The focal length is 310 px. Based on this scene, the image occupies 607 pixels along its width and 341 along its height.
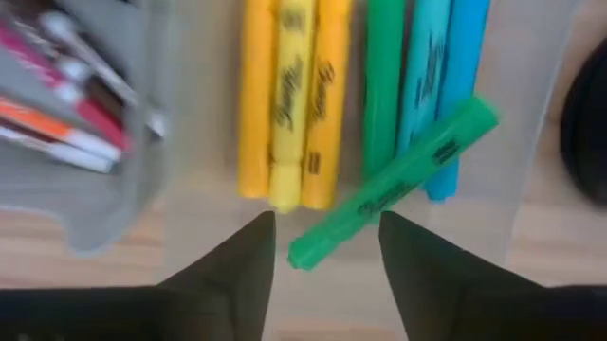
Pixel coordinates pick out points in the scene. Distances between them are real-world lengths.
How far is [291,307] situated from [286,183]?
0.095m

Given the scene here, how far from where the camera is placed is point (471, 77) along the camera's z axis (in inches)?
5.86

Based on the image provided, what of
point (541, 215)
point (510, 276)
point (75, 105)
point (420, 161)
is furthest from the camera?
point (541, 215)

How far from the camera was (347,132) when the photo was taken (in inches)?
6.77

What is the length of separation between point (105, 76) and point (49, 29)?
0.106 feet

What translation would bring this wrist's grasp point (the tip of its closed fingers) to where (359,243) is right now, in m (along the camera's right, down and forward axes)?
(0.026, 0.026, 0.082)

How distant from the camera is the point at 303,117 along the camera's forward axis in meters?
0.153

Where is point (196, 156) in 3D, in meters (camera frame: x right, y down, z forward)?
(-0.061, -0.009, 0.179)

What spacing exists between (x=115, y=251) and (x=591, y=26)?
30.0 centimetres

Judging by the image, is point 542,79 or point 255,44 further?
point 542,79

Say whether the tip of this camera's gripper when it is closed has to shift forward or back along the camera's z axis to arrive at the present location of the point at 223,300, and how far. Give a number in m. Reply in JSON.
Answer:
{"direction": "back", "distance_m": 0.057}

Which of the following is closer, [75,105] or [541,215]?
[75,105]

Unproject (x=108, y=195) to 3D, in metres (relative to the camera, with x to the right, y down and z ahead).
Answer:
(-0.118, 0.014, 0.187)

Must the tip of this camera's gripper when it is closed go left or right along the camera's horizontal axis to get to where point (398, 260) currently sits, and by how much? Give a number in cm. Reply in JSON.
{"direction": "right", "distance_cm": 1.8}

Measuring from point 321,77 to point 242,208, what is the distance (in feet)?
0.298

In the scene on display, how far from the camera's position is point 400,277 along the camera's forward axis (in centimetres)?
8.8

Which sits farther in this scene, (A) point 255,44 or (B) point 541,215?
(B) point 541,215

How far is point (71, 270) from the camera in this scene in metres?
0.200

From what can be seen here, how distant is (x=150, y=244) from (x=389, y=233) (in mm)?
160

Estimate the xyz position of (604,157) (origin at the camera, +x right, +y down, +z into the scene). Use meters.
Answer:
(0.159, -0.008, 0.160)

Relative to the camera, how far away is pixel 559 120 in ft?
0.561

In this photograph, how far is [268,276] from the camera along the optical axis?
0.293 ft

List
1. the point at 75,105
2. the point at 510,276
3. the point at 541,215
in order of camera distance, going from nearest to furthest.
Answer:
the point at 510,276, the point at 75,105, the point at 541,215

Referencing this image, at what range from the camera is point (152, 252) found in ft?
0.644

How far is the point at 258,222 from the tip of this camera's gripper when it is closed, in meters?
0.029

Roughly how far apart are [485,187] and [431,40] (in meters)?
0.095

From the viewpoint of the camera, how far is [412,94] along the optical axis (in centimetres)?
14.9
